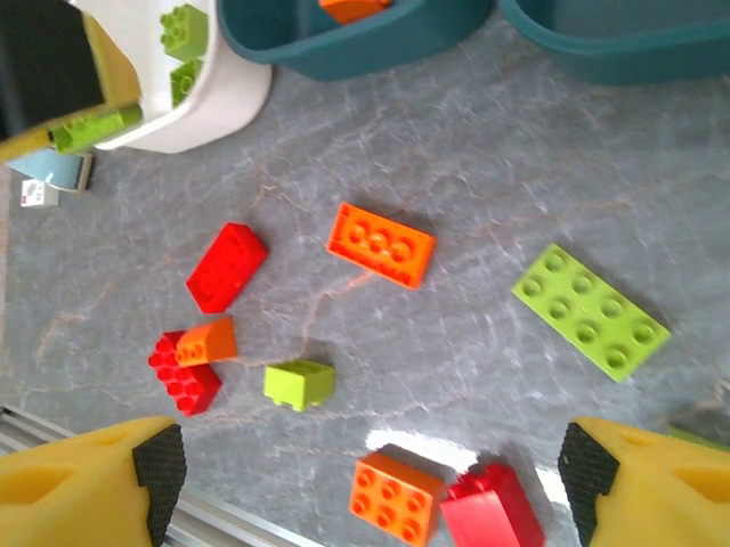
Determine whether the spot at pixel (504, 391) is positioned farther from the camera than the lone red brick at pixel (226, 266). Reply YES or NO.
NO
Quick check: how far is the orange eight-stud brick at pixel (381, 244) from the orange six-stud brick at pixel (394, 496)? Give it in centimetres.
14.1 cm
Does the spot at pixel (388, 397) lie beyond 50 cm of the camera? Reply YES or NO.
NO
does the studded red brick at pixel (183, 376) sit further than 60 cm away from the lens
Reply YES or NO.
NO
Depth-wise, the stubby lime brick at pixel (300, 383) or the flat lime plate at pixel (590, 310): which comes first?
the flat lime plate
